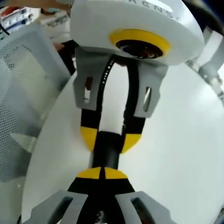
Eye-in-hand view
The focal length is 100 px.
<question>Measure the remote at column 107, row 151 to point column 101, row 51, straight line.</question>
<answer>122 mm</answer>
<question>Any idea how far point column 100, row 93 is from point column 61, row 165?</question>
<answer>122 mm</answer>
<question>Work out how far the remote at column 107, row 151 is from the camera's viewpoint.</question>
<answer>132 mm</answer>
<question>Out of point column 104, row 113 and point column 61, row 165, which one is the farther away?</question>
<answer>point column 104, row 113</answer>
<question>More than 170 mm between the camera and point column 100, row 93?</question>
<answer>no</answer>
